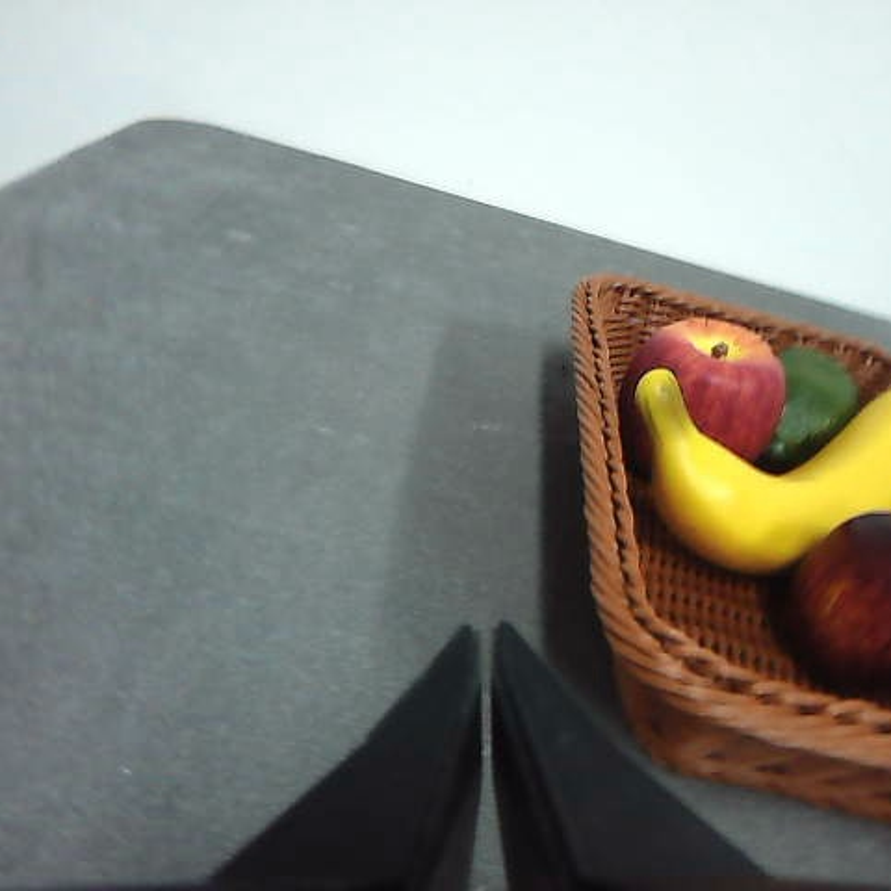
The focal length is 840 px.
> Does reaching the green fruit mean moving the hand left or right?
right
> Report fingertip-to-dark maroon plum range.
about 201 mm
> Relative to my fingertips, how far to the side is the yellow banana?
115 mm to the right
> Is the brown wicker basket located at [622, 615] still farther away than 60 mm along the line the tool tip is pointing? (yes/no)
yes
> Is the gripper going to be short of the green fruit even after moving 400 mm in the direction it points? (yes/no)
no
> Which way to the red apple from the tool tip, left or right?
right
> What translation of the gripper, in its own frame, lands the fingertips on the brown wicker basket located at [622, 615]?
35 mm to the right, 51 mm down, 91 mm forward
